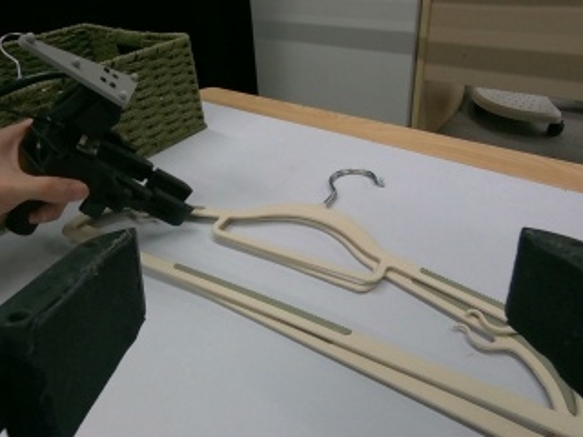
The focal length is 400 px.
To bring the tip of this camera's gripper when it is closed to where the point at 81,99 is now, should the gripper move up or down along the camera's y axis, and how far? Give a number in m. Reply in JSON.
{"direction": "up", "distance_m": 0.094}

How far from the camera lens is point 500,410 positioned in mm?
212

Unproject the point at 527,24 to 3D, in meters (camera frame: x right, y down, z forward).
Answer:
(0.708, -0.583, 1.183)

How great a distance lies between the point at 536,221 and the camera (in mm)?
334

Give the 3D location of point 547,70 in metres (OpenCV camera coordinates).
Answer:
(0.787, -0.457, 1.213)

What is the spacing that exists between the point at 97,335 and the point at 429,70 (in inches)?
61.22

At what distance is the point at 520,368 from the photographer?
9.14 inches

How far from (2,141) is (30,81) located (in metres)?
0.069

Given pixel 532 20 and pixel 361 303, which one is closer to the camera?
pixel 361 303

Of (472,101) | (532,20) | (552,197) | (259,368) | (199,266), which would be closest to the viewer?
(259,368)

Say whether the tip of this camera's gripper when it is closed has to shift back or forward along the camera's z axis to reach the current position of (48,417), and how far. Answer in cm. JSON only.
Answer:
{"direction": "back", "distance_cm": 5.3}

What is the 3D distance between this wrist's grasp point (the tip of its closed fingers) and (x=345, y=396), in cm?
15.2

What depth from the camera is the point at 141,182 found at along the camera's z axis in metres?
0.369

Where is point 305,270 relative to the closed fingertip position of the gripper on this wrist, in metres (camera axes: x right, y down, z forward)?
(0.003, 0.034, 0.200)

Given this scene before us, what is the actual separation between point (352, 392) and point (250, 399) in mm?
59

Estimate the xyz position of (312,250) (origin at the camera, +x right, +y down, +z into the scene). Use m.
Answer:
(0.017, 0.026, 0.330)

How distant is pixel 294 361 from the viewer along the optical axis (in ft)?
0.815

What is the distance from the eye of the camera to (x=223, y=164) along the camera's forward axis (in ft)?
1.508

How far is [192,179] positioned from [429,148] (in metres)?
0.288

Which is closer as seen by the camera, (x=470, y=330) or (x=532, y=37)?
(x=470, y=330)

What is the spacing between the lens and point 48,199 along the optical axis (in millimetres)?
299

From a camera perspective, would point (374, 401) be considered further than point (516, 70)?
No

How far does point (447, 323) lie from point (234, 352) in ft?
0.463

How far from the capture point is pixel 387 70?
4.838ft

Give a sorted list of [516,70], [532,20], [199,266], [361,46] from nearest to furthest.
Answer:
[199,266]
[532,20]
[516,70]
[361,46]

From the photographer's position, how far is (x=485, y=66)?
1.311m

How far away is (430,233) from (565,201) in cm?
13.2
